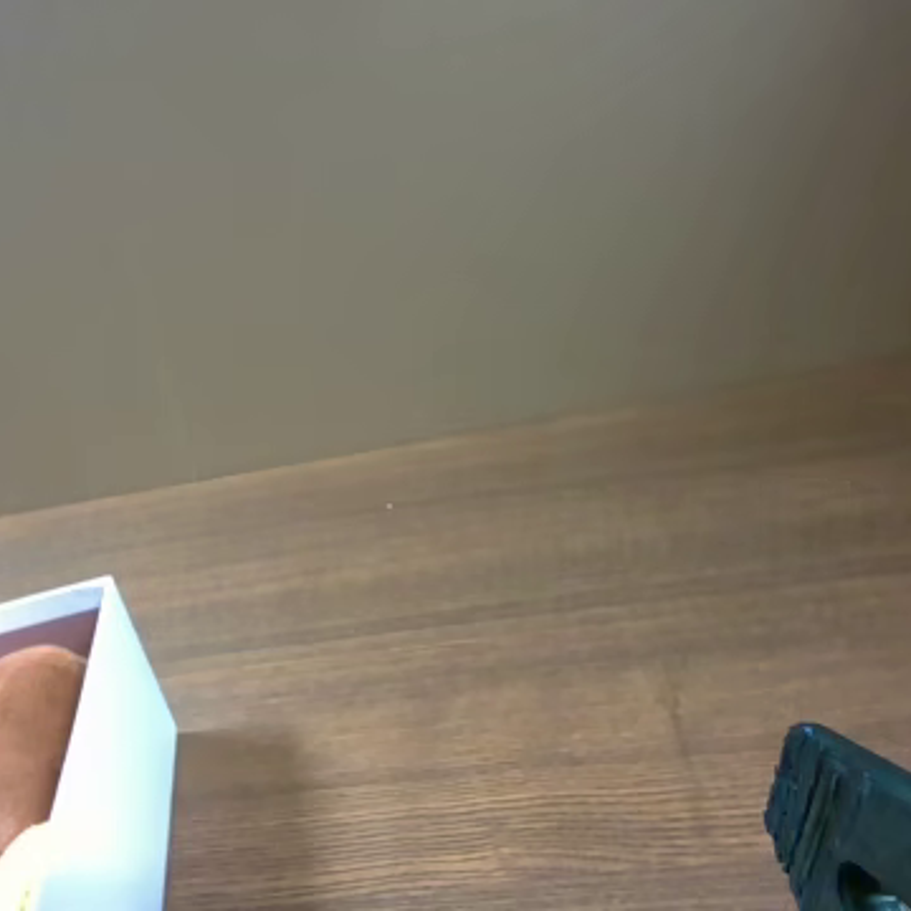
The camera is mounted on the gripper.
**What direction, left or right, puts the gripper in line with the brown toy seen at 21,697?**
left

**what is distance of the brown toy seen at 21,697 to the camera
No need to be exact.**
30 cm

